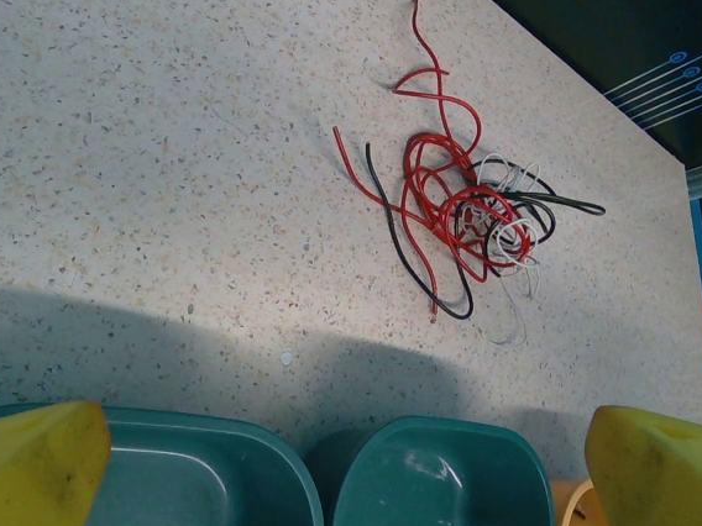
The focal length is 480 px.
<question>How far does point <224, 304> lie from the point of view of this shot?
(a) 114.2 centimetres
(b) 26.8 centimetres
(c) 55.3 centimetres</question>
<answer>(b) 26.8 centimetres</answer>
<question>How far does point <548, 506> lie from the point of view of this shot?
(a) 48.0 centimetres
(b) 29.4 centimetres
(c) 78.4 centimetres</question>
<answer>(b) 29.4 centimetres</answer>
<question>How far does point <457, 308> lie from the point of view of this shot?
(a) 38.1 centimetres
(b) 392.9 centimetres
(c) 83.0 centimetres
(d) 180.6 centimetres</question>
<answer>(a) 38.1 centimetres</answer>
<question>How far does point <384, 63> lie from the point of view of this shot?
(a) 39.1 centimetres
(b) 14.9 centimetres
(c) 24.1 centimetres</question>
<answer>(a) 39.1 centimetres</answer>
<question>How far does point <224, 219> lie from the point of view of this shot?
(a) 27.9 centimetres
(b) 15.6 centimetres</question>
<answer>(a) 27.9 centimetres</answer>
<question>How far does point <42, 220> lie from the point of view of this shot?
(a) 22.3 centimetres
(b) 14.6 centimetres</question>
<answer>(a) 22.3 centimetres</answer>
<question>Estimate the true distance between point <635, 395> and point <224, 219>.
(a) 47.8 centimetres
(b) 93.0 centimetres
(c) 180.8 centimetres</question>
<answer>(a) 47.8 centimetres</answer>
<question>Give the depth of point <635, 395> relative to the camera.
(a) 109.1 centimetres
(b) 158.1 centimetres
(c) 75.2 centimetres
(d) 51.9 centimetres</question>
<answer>(d) 51.9 centimetres</answer>
